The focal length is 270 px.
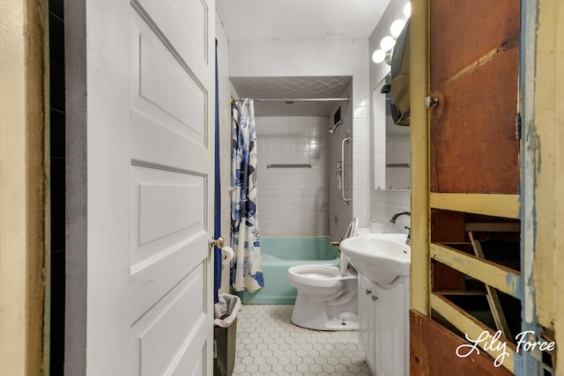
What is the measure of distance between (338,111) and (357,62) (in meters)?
0.72

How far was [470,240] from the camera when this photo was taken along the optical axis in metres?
0.63

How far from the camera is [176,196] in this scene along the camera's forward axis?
71 centimetres

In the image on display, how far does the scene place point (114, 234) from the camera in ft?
1.45

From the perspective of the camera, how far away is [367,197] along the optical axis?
94.2 inches

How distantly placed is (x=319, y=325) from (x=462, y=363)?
5.37 feet

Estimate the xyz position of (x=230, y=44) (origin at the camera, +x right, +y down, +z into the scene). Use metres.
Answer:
(-0.47, -1.31, 2.45)

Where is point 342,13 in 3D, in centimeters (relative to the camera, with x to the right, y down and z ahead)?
(46, -133, 205)

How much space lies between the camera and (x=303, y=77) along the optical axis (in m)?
2.47

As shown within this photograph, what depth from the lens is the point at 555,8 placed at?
1.19 ft

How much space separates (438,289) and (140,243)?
0.67 metres

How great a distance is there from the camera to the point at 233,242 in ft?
7.96

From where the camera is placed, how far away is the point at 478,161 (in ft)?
1.70

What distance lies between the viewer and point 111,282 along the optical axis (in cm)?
43

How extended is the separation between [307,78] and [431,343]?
92.7 inches

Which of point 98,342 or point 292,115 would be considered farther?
point 292,115

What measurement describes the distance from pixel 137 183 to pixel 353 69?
235cm

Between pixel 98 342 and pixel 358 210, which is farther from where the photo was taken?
pixel 358 210

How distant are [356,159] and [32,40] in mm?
2292

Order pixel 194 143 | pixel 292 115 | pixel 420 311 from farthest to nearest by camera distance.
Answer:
pixel 292 115
pixel 194 143
pixel 420 311

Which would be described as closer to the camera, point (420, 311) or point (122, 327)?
point (122, 327)

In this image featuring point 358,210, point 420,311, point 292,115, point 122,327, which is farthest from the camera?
point 292,115

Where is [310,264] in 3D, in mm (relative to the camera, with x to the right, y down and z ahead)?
(247, 660, 2320)
